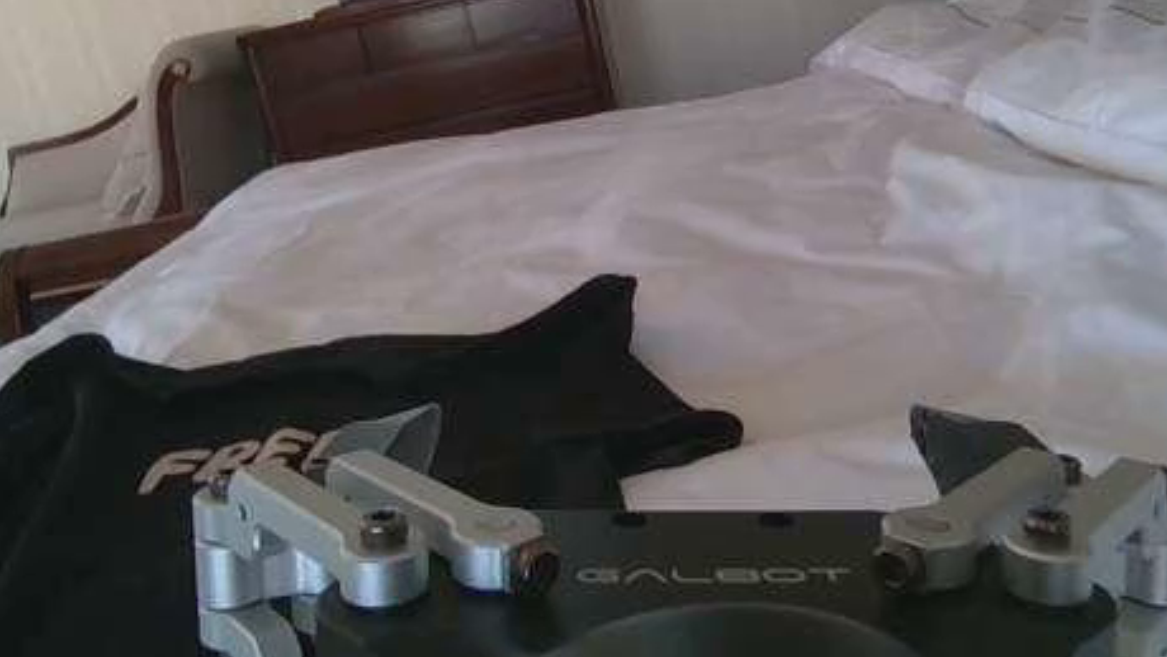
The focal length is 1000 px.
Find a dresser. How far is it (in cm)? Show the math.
Location: (485, 52)
Edges: (259, 97), (601, 31)
Apparent span = sqrt((601 - 259)**2 + (97 - 31)**2) = 348 px
Physical span ~ 114.8 cm
Depth = focal length * physical span / apparent span = 1000 * 114.8 / 348 = 329.9 cm
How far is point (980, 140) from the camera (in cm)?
102.4
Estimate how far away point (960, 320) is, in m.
0.66
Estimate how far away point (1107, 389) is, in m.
0.53
